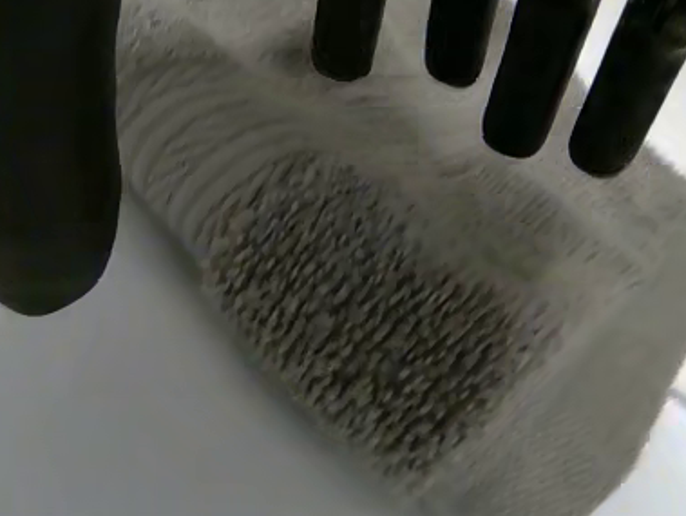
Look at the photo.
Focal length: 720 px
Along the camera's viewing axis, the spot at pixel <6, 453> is 20 cm out.
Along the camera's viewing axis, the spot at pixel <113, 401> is 22 cm out.
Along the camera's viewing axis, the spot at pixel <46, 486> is 20 cm out.
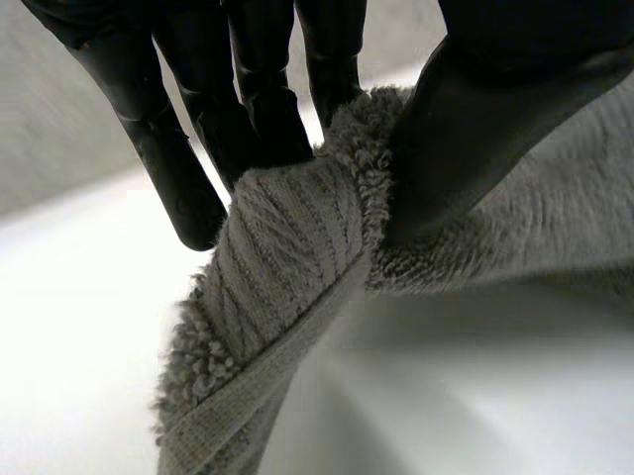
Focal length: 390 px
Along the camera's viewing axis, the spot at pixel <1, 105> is 49 cm out.
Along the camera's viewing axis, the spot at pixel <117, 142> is 57 cm out.
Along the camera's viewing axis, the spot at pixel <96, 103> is 54 cm out.
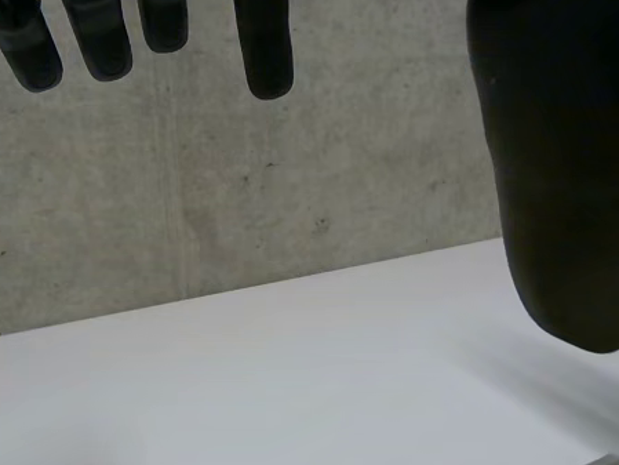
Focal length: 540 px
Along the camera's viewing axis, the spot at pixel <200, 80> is 67 cm out.
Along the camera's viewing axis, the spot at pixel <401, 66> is 79 cm out.
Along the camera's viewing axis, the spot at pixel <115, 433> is 44 cm out.
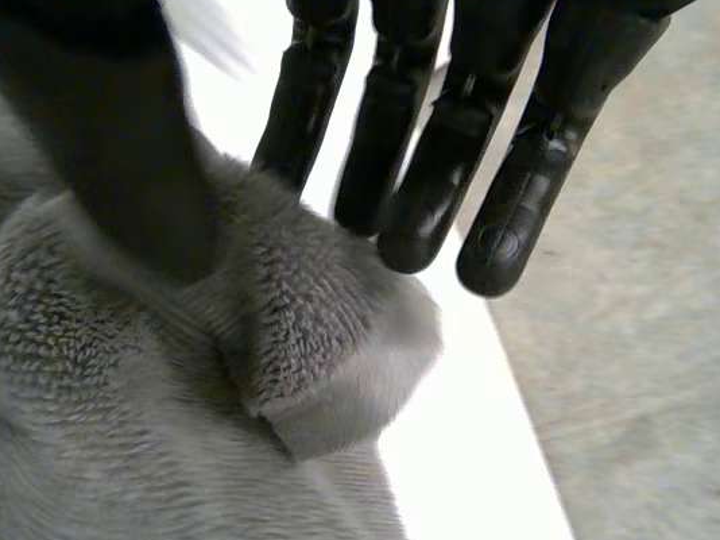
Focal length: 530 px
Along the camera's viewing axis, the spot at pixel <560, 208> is 71 cm out.
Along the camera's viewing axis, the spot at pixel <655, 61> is 70 cm out.
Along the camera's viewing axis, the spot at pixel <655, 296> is 62 cm out.
